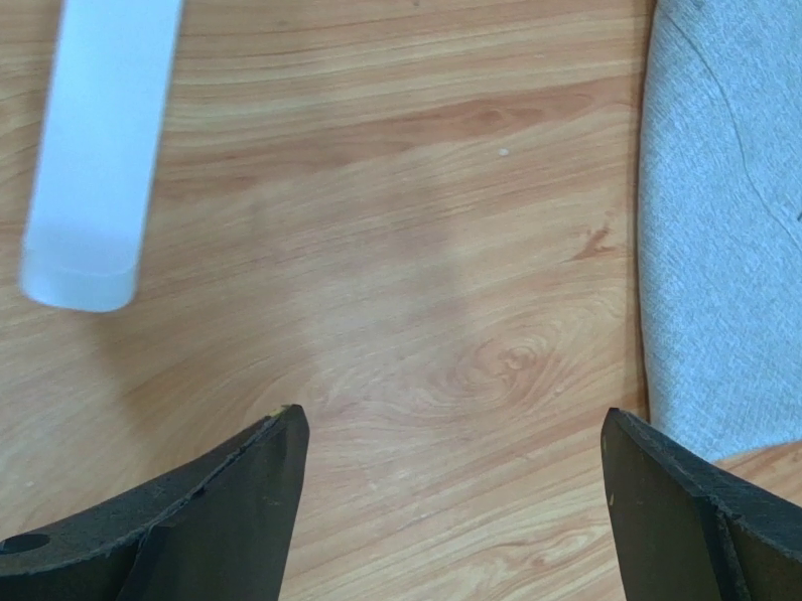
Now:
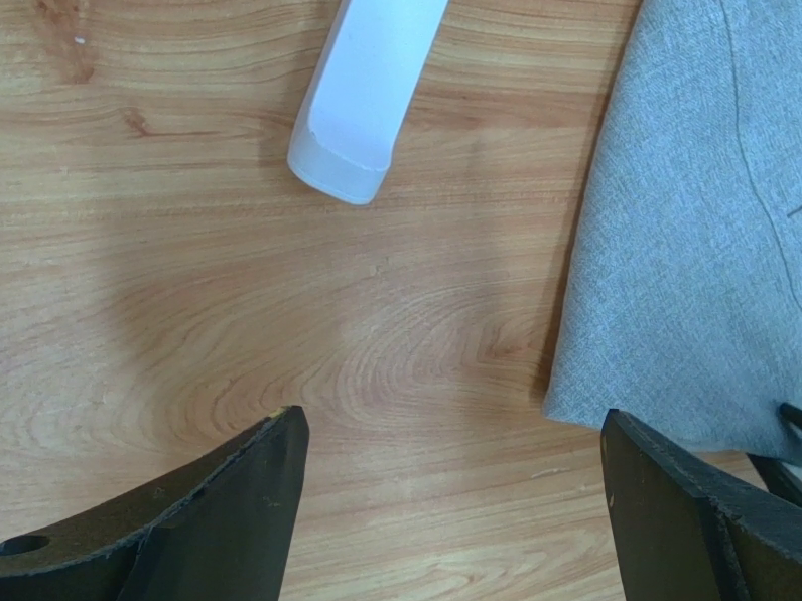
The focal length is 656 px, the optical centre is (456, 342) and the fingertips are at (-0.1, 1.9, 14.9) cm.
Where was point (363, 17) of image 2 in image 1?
[69, 118]
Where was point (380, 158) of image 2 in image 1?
[122, 260]
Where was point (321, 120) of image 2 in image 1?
[42, 237]
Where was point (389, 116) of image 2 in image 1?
[125, 213]
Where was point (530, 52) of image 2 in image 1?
[296, 93]
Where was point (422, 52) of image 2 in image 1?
[150, 131]
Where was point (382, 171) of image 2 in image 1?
[128, 272]
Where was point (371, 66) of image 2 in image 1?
[89, 166]
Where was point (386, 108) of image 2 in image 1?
[119, 205]
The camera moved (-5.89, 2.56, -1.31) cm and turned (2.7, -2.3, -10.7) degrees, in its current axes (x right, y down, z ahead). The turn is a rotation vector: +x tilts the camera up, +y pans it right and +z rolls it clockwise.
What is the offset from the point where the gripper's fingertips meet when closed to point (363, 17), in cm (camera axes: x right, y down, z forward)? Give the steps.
Match in image 1: (69, 118)
Lens distortion: small
Corrected for the turn = (69, 118) rotated by (-2.7, 2.3, 10.7) degrees = (153, 94)
Disparity in x = 153 - 363 = -210 px
Pixels from centre = 153 - 456 = -303 px
Depth = (focal length * move right - pixels from centre * move ahead) / disparity = (656 * (-5.89) - (-303) * (-1.31)) / (-210) = (-3863.84 - 396.93) / (-210) = -4260.77 / (-210) = 20.3 cm
Right of the camera = (x - centre x) * depth / focal length = (363 - 456) * 20.3 / 656 = -2.9 cm
Down from the camera = (y - centre y) * depth / focal length = (17 - 342) * 20.3 / 656 = -10.1 cm
From the fingertips = (right, down, depth) - fingertips = (-2.9, -10.1, 20.3) - (-0.1, 1.9, 14.9) = (-2.8, -12.0, 5.4) cm
Between the fingers? no
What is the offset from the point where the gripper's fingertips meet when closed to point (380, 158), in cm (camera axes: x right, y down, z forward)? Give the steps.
Match in image 1: (122, 260)
Lens distortion: small
Corrected for the turn = (122, 260) rotated by (-2.7, 2.3, 10.7) degrees = (174, 236)
Disparity in x = 174 - 380 = -206 px
Pixels from centre = 174 - 456 = -282 px
Depth = (focal length * move right - pixels from centre * move ahead) / disparity = (656 * (-5.89) - (-282) * (-1.31)) / (-206) = (-3863.84 - 369.42) / (-206) = -4233.26 / (-206) = 20.5 cm
Right of the camera = (x - centre x) * depth / focal length = (380 - 456) * 20.5 / 656 = -2.4 cm
Down from the camera = (y - centre y) * depth / focal length = (158 - 342) * 20.5 / 656 = -5.8 cm
From the fingertips = (right, down, depth) - fingertips = (-2.4, -5.8, 20.5) - (-0.1, 1.9, 14.9) = (-2.3, -7.7, 5.6) cm
Between the fingers? no
